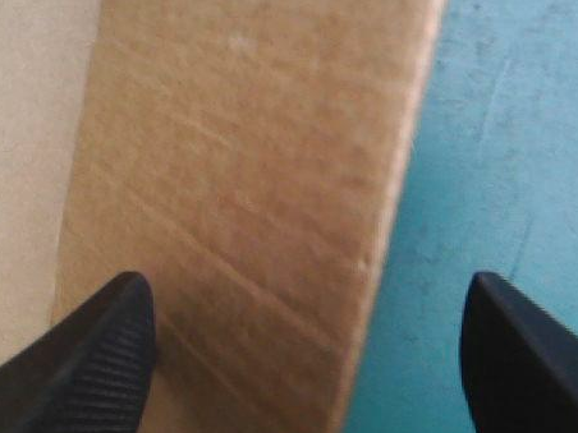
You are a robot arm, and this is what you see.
(1) Point (276, 321) — depth (m)? Round it.
Solution: 0.10 metres
(2) Can you tell me whether point (374, 192) or point (191, 346) is closer to the camera?
Solution: point (374, 192)
(3) What's the camera depth reading for point (137, 419) (m)? Round it.
Solution: 0.12 metres
(4) which is deeper point (559, 304) or point (312, 201)
Solution: point (559, 304)
